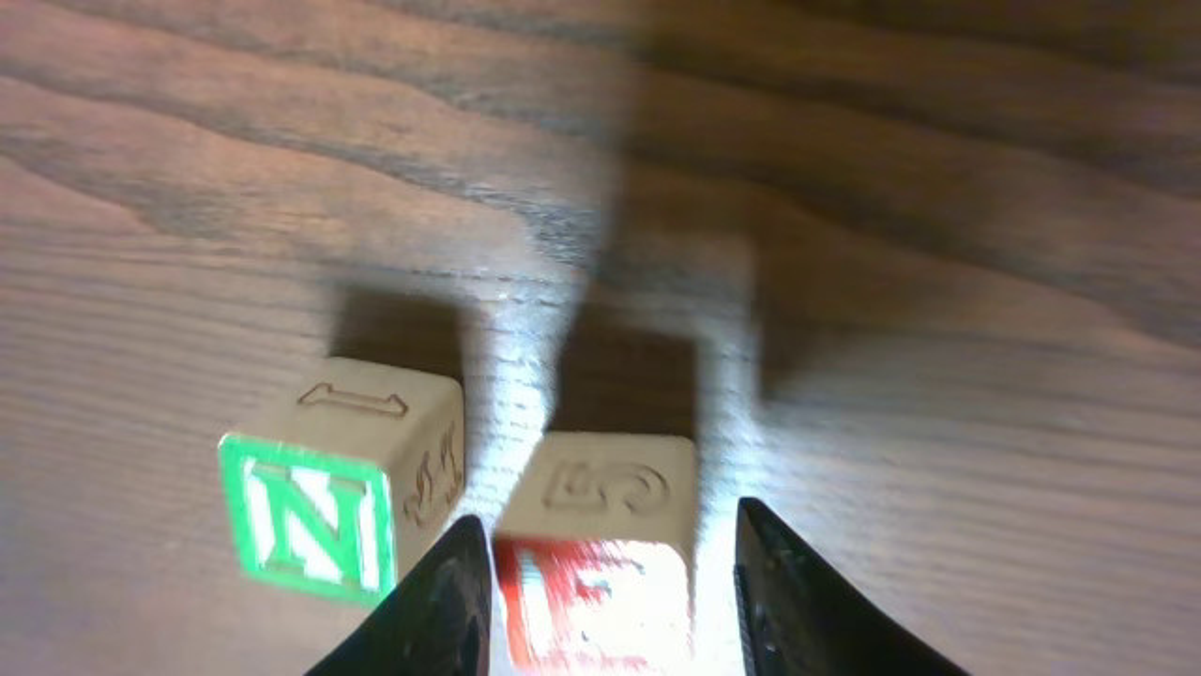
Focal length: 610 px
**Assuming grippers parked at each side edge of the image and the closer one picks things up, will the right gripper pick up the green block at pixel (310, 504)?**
no

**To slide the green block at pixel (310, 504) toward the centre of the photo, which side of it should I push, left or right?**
left

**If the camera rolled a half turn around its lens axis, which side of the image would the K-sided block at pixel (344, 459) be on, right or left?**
right

